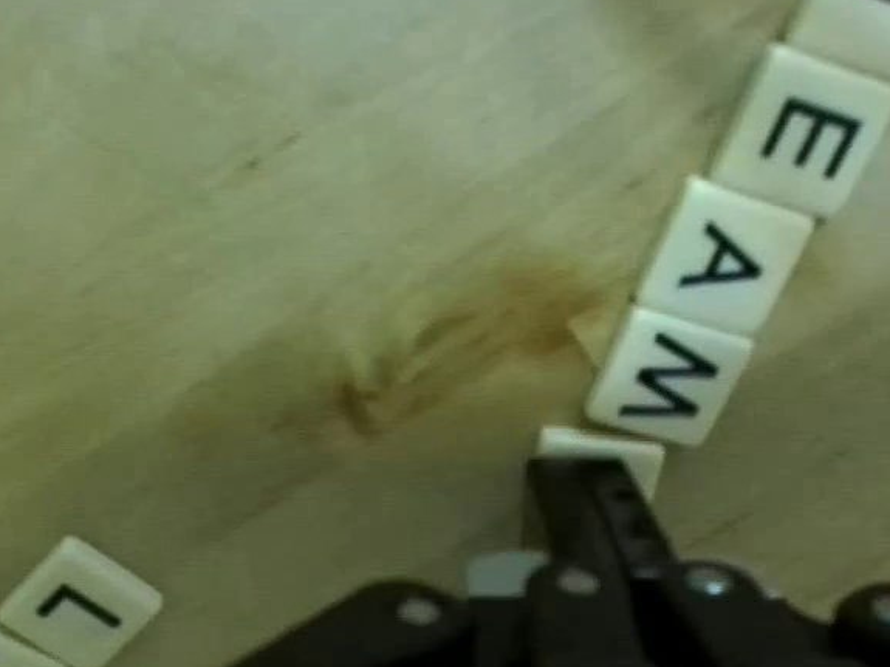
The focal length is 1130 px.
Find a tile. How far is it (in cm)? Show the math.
Location: (79, 607)
Edges: (29, 573), (130, 639)
Size in the image = √((130 - 29)² + (639 - 573)²) = 121 px
Actual size ≈ 1.9 cm
Depth = focal length · actual size / size in the image = 1130 · 1.9 / 121 = 17.7 cm
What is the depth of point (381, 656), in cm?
11.2
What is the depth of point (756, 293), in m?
0.157
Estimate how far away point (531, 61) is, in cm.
14.4
